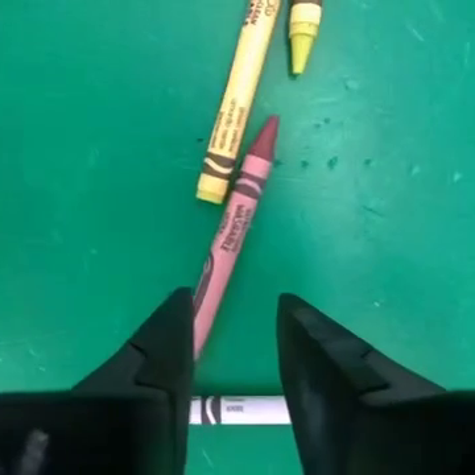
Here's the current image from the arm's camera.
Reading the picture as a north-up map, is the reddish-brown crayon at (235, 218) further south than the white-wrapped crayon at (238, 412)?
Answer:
No
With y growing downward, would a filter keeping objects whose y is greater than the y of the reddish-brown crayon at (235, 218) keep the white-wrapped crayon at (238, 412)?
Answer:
Yes
